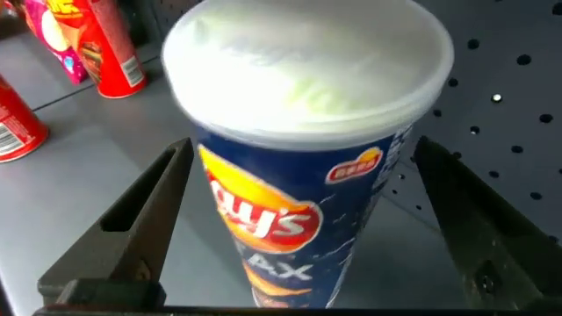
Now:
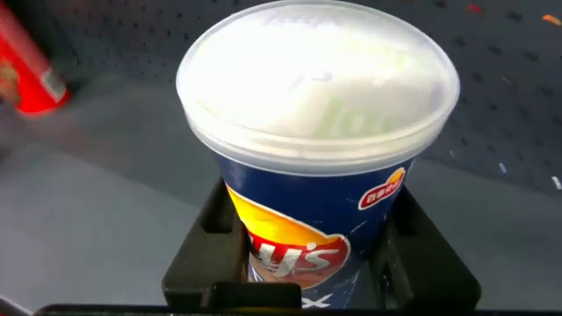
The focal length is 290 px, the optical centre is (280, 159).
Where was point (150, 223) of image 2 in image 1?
hidden
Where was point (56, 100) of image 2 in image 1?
[130, 87]
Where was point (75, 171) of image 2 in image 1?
[117, 165]
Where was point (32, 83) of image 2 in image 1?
[114, 68]
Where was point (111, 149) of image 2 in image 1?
[158, 152]
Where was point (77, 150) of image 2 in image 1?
[128, 143]
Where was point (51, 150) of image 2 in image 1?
[108, 136]
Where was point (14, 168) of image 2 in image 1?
[72, 145]
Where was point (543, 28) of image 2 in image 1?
out of view
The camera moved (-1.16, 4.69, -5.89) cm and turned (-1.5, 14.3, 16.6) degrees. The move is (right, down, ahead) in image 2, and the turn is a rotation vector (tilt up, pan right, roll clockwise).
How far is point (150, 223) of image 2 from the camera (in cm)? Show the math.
Match in image 1: hidden, so can't triangulate
Depth by eye: about 28.1 cm
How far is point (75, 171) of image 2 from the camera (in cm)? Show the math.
Match in image 1: (117, 165)
Lens distortion: small
With the camera's turn undone = (117, 165) rotated by (1.5, -14.3, -16.6) degrees = (15, 225)
Disparity in x = 15 - 75 = -60 px
Pixels from centre = 15 - 280 = -265 px
Depth = (focal length * move right - pixels from centre * move ahead) / disparity = (290 * (-1.16) - (-265) * (-5.89)) / (-60) = (-336.4 - 1560.85) / (-60) = -1897.25 / (-60) = 31.6 cm
